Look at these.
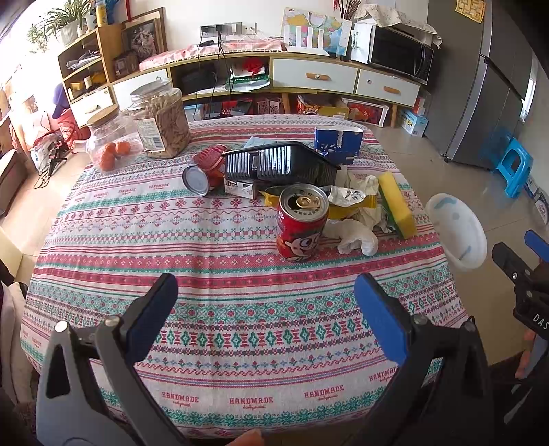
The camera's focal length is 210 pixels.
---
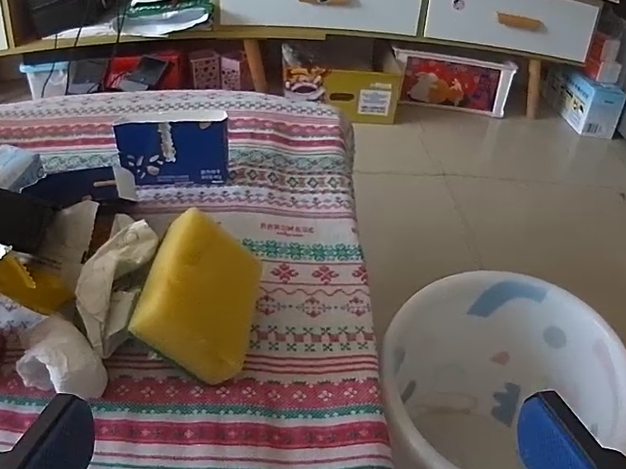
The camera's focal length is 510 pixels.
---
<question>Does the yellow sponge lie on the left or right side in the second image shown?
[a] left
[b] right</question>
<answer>a</answer>
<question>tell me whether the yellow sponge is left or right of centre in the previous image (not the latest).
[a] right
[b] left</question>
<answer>a</answer>
